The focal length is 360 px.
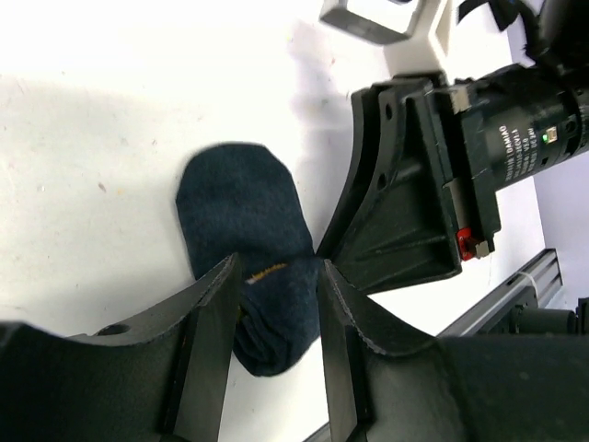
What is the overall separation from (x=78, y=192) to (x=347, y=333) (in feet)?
0.444

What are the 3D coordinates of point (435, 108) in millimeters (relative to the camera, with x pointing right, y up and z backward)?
(64, 52, -161)

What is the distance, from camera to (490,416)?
2.9 cm

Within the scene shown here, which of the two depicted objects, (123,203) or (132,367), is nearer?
(132,367)

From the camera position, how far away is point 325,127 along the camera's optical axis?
0.874 feet

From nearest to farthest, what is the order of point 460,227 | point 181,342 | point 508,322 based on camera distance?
point 181,342, point 460,227, point 508,322

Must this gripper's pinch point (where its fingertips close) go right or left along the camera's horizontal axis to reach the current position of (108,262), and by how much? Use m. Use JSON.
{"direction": "left", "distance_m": 0.076}

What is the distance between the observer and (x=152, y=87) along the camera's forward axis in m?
0.181

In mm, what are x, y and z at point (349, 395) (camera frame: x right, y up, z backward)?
(10, -31, -65)

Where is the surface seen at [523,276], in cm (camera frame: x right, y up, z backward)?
(32.6, -7.6, -50.6)

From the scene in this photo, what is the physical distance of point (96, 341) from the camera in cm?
6.2

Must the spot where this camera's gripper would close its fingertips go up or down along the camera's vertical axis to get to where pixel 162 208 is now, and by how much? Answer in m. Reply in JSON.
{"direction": "up", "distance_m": 0.025}

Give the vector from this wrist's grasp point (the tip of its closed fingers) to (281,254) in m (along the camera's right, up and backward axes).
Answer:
(-0.001, 0.000, -0.058)

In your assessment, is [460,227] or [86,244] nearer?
[86,244]

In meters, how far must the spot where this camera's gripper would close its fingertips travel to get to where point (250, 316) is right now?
0.041

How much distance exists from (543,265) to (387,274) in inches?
20.68

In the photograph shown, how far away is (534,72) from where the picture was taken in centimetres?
18.4

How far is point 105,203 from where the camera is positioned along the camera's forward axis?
160 millimetres

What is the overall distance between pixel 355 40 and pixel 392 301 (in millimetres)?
223

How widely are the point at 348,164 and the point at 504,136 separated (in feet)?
0.397

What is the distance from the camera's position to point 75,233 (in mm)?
151

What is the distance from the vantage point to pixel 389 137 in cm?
17.1

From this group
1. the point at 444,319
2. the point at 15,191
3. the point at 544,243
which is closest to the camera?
the point at 15,191

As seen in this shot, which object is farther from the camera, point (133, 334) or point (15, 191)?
point (15, 191)

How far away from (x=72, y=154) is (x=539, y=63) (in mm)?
230

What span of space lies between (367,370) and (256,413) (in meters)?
0.174

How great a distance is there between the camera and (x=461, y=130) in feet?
0.527
